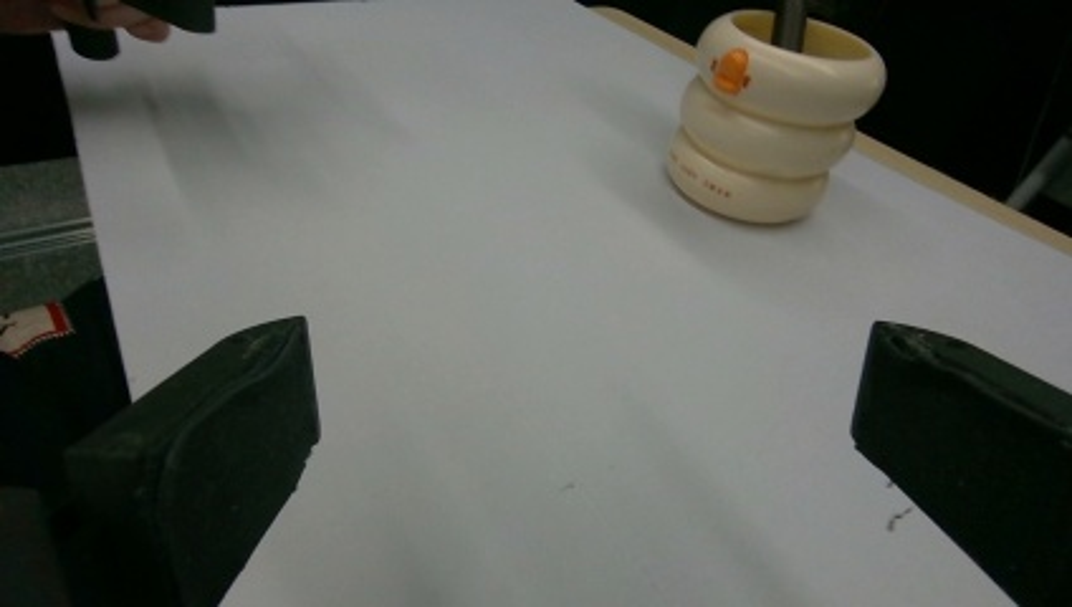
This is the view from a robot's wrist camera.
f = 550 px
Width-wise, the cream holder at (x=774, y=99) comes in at 10 centimeters.
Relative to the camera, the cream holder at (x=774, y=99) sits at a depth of 28 centimeters.
